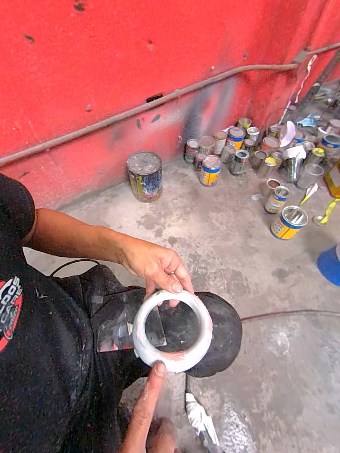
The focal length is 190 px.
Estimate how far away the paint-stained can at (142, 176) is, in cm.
97.4
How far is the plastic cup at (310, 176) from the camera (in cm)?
102.6
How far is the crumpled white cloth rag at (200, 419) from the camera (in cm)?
55.8
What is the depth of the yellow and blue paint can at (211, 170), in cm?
104.7
